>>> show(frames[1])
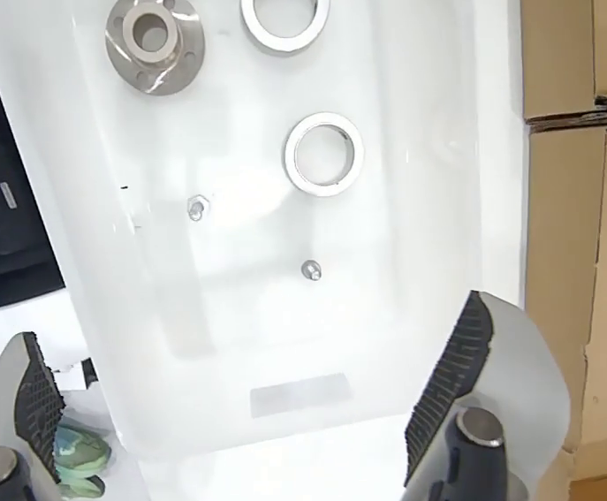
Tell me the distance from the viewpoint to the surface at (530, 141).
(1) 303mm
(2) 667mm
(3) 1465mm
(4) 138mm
1
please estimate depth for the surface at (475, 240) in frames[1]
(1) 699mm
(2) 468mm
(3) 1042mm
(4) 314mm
4
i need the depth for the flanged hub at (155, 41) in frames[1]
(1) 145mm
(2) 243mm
2
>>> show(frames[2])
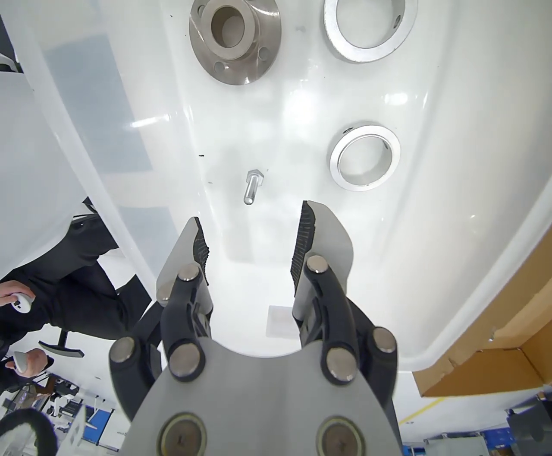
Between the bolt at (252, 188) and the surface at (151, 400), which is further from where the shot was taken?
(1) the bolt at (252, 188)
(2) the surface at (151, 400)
1
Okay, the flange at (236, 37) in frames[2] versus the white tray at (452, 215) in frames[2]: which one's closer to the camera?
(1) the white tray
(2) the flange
2
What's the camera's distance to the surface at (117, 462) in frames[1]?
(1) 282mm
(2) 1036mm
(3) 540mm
2
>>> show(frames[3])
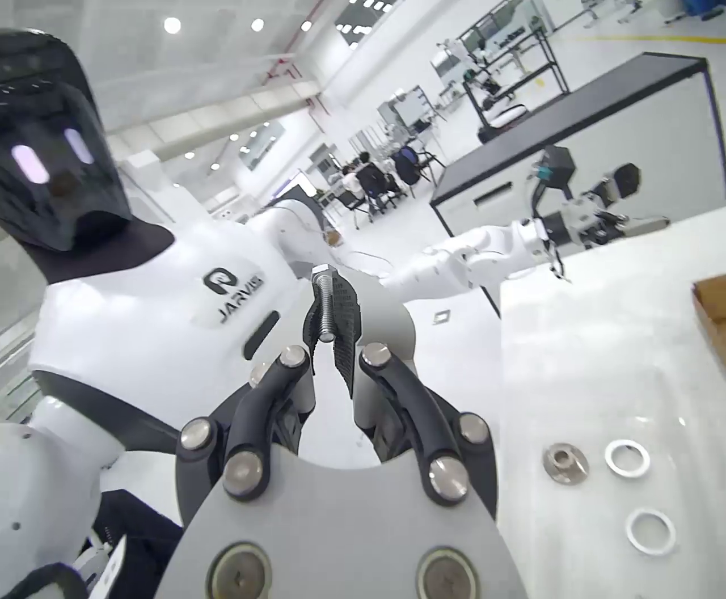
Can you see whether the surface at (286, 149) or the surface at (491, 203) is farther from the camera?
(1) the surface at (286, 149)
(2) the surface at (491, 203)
1
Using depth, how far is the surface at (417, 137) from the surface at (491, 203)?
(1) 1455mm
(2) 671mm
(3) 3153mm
3
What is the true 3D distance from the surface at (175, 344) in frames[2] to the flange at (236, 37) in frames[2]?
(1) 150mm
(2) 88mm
1
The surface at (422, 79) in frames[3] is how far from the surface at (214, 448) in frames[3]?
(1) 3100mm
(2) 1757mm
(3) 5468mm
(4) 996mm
3
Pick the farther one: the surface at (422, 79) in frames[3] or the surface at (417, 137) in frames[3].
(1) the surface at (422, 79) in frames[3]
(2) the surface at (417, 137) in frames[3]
1
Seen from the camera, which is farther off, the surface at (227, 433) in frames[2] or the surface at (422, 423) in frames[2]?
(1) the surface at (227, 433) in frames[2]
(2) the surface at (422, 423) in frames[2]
2
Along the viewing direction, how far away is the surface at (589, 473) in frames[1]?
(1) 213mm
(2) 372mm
2
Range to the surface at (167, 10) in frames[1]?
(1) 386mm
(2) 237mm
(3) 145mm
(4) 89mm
2
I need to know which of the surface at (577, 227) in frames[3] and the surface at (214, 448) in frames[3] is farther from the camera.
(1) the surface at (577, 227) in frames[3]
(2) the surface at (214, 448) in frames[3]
1
